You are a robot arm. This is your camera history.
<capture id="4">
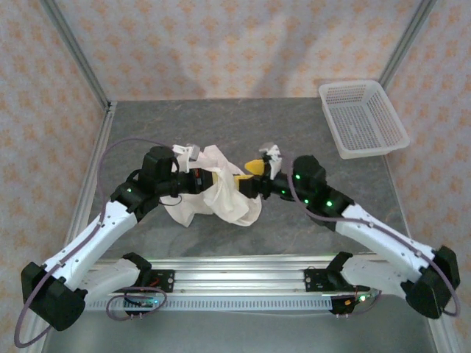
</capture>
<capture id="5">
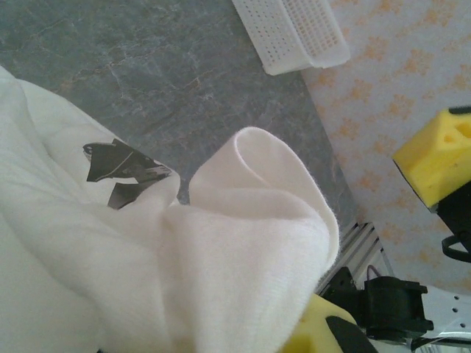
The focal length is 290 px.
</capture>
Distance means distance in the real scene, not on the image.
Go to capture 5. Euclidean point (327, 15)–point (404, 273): 0.658 metres
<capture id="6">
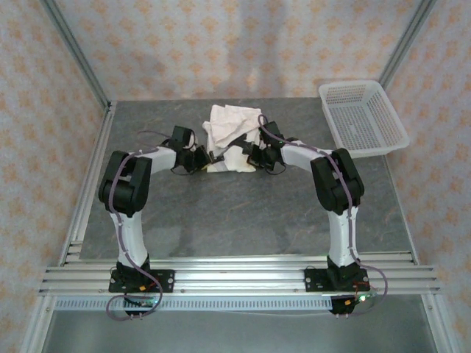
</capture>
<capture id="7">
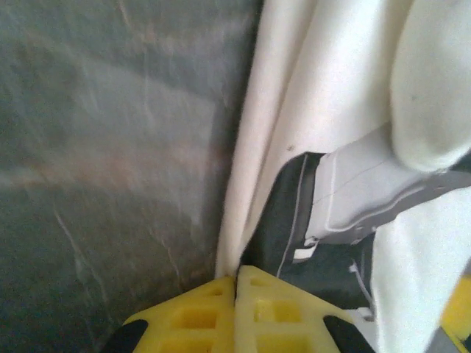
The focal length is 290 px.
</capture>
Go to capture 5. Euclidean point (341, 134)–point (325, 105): 0.085 metres
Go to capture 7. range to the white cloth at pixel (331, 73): 0.092 metres
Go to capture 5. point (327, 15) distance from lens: 0.672 metres
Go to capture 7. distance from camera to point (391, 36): 0.105 metres
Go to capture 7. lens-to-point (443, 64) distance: 0.114 metres
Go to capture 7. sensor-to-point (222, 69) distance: 0.079 metres
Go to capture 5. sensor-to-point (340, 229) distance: 0.623 metres
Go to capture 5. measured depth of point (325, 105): 0.747 metres
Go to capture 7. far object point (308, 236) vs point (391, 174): point (391, 174)
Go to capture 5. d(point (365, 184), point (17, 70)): 0.719 metres
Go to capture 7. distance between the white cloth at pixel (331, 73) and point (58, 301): 0.098 metres
